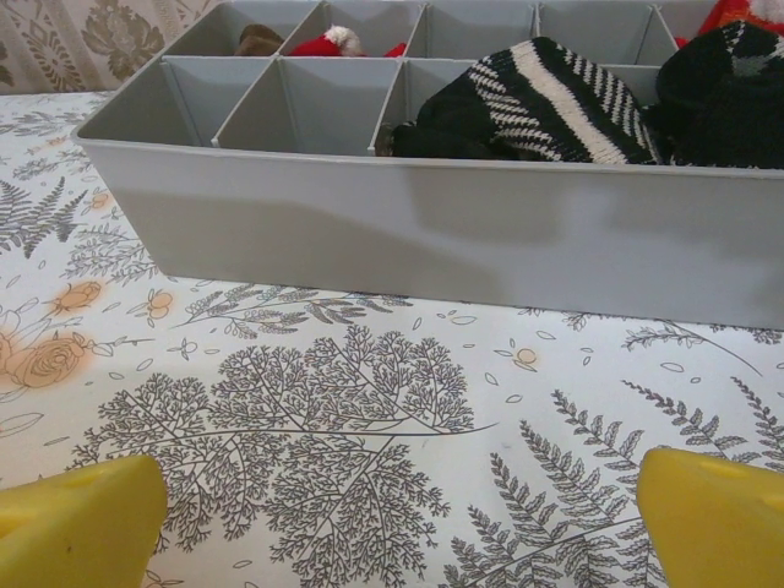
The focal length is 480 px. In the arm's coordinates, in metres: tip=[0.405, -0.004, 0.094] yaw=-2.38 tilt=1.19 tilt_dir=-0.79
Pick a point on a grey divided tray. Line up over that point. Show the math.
Grey divided tray: at (429, 233)
Where the gripper would land: (414, 576)
Error right in the picture ≈ 0.012 m
Error up in the picture ≈ 0.109 m
Picture right, in the arm's axes = (cos(yaw), sin(yaw)) = (cos(-2.38), sin(-2.38)) = (-0.724, -0.690)
Picture up, in the arm's axes = (-sin(yaw), cos(yaw)) = (0.690, -0.724)
Move = error right · picture right + error up · picture up = 0.012 · (-0.724, -0.690) + 0.109 · (0.690, -0.724) = (0.067, -0.087) m
New position = tip + move = (0.405, -0.004) + (0.067, -0.087) = (0.472, -0.091) m
Distance to move = √(0.067² + (-0.087)²) = 0.110 m
Lined up already (within 0.02 m)? 0.110 ≥ 0.02, so no
